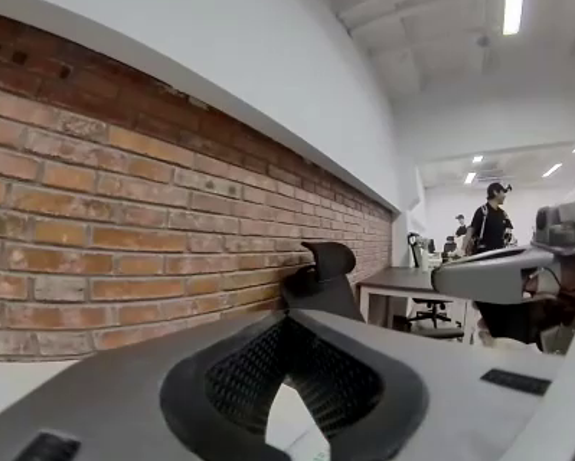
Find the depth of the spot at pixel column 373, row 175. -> It's 63.8 inches away.
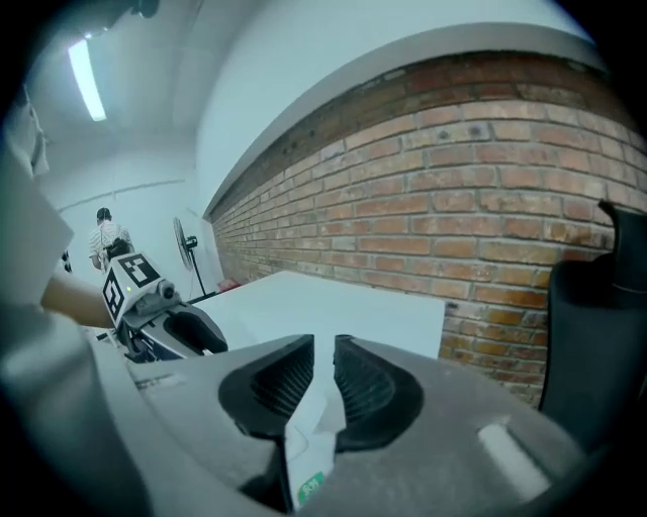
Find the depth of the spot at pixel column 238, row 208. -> It's 46.8 inches away.
